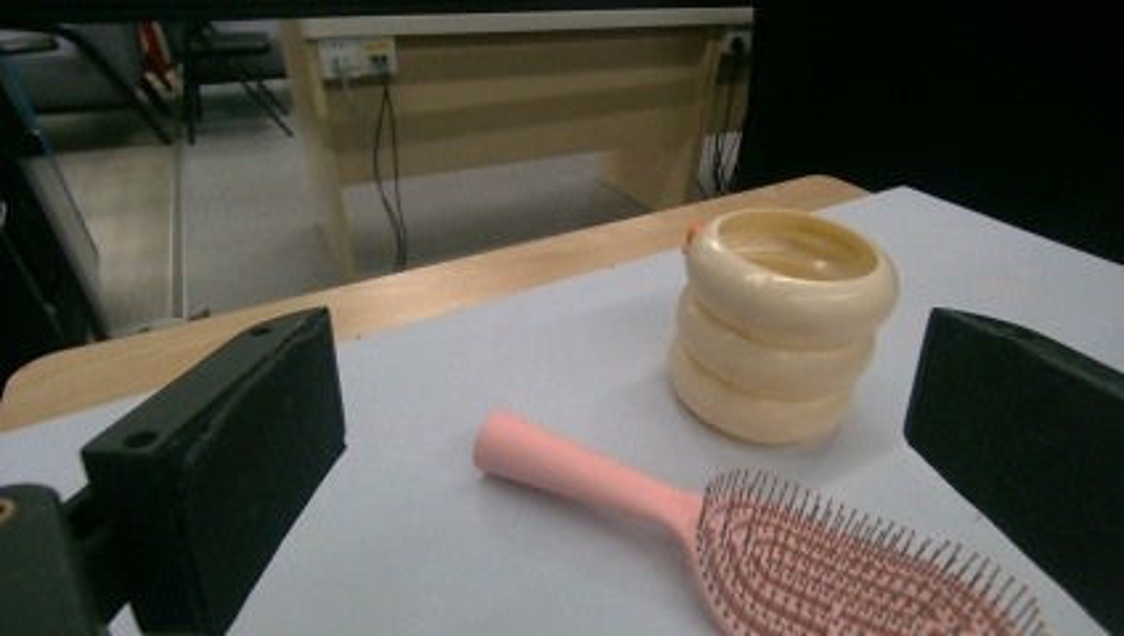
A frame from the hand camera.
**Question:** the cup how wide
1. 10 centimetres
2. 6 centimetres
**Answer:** 1.

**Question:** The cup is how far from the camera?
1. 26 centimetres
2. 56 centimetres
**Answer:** 1.

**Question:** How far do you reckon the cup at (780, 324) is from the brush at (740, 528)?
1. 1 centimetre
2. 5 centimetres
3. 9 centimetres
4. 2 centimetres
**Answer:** 3.

